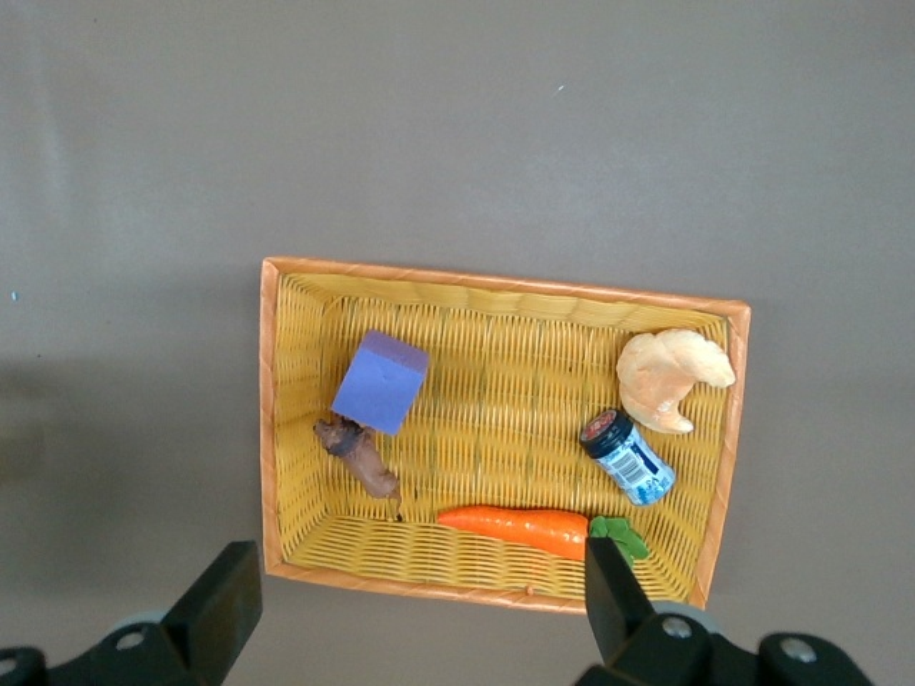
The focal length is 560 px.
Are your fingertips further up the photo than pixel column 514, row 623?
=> Yes.
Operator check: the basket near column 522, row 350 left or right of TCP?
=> To grasp the basket near column 522, row 350, the jaws have to slide right.
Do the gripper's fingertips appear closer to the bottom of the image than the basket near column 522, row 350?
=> Yes.
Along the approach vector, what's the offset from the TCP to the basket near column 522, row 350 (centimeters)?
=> Along the tool axis, the basket near column 522, row 350 sits beyond the tool tip by 34.5 centimeters.
